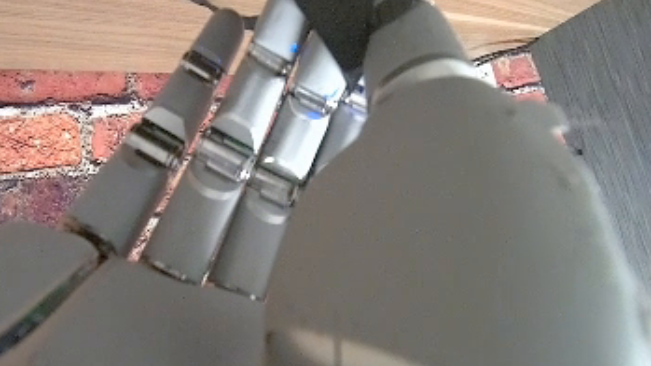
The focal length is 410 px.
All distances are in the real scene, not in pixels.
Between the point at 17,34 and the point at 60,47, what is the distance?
43 mm

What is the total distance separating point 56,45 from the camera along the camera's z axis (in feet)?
1.329

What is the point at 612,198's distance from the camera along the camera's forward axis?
5.865 ft

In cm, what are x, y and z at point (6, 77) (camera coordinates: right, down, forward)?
(-36.1, -11.1, 42.3)

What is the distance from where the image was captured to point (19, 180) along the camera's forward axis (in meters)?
0.409

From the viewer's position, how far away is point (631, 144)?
173.4 centimetres

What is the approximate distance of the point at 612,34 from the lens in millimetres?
1754

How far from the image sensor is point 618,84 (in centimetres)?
175.2

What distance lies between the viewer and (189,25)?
1.440 ft

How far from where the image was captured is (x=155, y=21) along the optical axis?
1.365ft

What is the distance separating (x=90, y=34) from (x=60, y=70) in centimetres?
8.6

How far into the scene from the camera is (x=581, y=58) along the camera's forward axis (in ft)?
6.069

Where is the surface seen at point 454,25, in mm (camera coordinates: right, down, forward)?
(175, -205, 621)

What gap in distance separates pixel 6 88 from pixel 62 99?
0.057 metres

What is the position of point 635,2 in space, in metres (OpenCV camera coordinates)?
(1.095, -0.598, 1.687)
